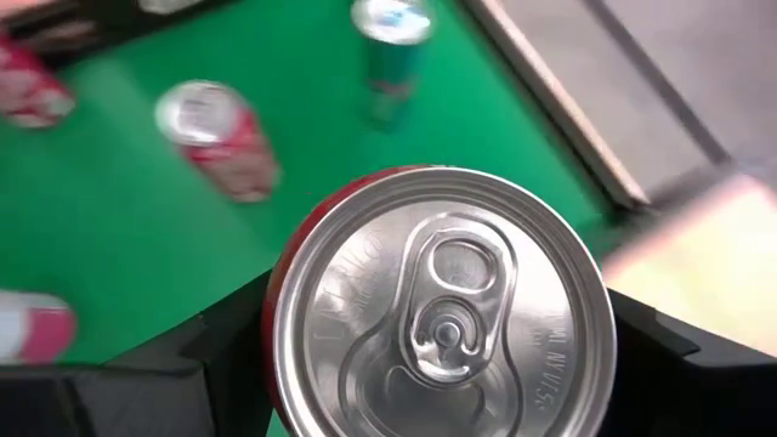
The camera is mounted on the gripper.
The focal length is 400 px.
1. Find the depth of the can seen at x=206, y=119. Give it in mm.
289 millimeters
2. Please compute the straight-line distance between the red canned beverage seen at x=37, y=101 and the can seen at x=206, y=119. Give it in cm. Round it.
22 centimeters
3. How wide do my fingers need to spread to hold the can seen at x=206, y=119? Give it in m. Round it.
0.06 meters
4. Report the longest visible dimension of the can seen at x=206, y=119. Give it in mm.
123 millimeters
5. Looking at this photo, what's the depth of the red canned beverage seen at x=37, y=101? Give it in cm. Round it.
38 centimeters
